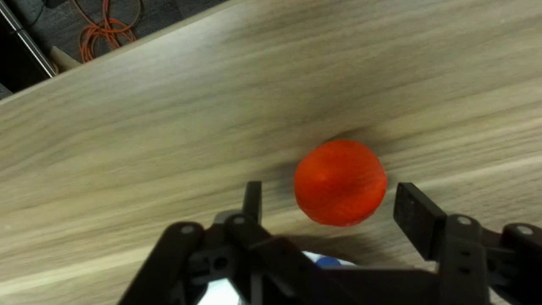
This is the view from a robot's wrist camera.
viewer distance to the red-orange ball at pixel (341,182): 13 cm.
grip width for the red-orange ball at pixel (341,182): 4 cm.
